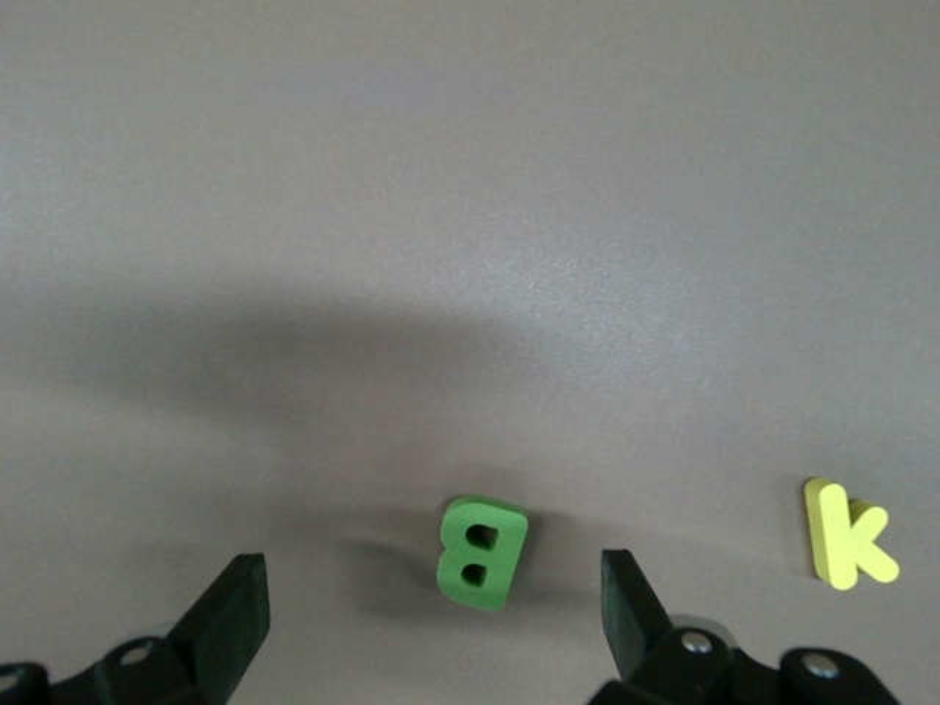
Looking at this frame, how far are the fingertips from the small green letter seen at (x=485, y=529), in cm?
1.8 cm
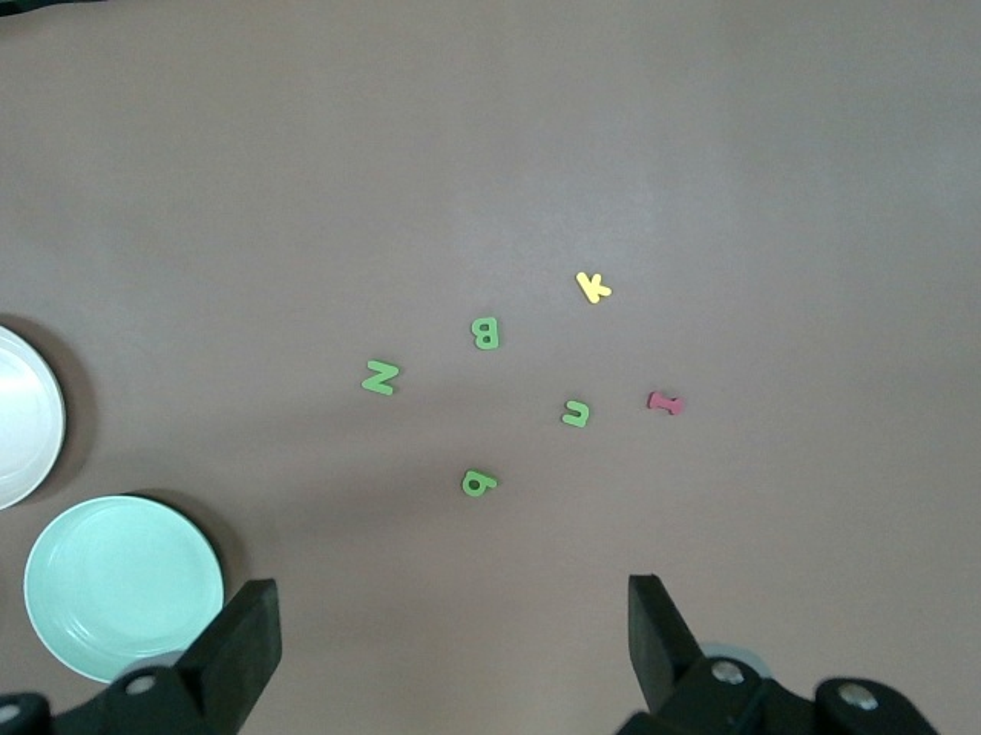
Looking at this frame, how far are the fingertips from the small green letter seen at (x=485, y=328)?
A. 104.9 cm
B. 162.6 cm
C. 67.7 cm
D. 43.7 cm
D.
